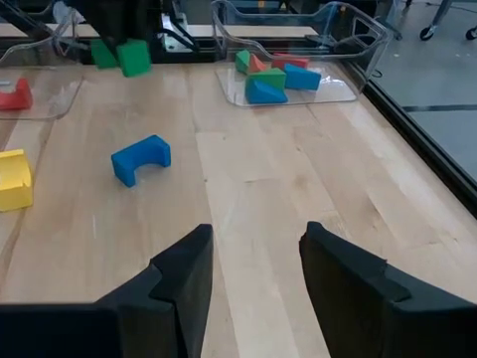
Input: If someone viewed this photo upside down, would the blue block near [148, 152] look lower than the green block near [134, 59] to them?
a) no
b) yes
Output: a) no
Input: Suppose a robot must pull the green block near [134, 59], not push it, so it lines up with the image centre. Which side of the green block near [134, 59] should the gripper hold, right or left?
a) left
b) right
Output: b) right
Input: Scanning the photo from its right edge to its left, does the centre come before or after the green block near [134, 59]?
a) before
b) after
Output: a) before
